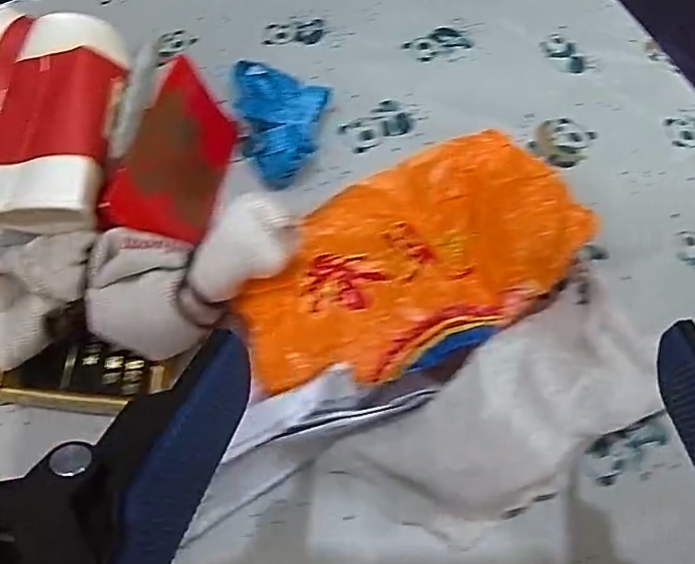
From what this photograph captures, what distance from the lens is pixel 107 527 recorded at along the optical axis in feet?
0.24

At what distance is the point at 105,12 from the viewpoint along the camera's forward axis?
364 mm

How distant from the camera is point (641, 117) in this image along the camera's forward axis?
0.941 ft

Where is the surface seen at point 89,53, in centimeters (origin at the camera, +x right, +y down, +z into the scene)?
(-10.7, -8.6, 22.1)

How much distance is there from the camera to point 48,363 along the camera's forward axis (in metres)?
0.22

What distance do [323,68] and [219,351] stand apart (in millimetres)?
243

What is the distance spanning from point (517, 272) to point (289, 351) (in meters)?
0.08

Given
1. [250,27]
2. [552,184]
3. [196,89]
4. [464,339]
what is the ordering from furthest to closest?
[250,27] > [196,89] > [552,184] > [464,339]

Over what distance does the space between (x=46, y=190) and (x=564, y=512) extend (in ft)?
0.70

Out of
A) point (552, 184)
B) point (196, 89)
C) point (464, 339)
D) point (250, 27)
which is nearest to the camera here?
point (464, 339)

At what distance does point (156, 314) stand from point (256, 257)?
39 millimetres

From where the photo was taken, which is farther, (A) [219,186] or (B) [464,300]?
(A) [219,186]

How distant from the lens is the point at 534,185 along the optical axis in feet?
0.74

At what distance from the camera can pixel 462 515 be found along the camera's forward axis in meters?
0.20

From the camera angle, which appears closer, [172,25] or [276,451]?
[276,451]

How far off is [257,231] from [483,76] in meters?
0.18

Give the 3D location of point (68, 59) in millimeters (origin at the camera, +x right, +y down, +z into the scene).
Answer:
(-116, -83, 221)

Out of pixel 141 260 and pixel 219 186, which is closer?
pixel 141 260

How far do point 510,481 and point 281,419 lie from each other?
73 millimetres

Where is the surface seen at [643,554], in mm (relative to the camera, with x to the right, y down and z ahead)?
(96, 100, 182)

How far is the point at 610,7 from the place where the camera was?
0.34m

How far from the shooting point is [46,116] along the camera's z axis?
0.718 ft

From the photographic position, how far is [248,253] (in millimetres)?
193
